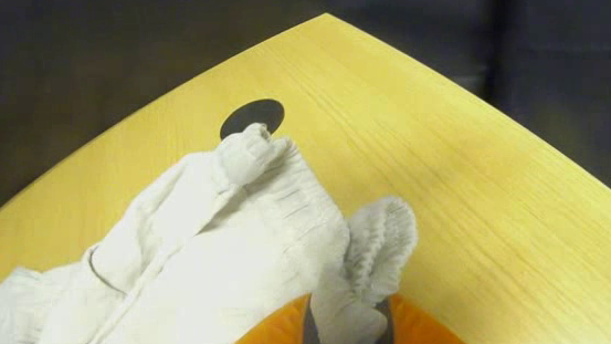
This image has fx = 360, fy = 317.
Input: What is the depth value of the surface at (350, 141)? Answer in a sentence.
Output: The camera is 0.208 meters from the surface at (350, 141).
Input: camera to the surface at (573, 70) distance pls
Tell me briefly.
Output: Somewhere near 0.339 meters.
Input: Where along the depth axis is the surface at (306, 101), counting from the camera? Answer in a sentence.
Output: Its depth is about 0.249 meters.
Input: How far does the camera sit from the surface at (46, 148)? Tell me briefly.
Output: 0.329 meters from the camera.
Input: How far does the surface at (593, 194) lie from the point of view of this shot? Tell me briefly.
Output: Depth: 0.129 meters.
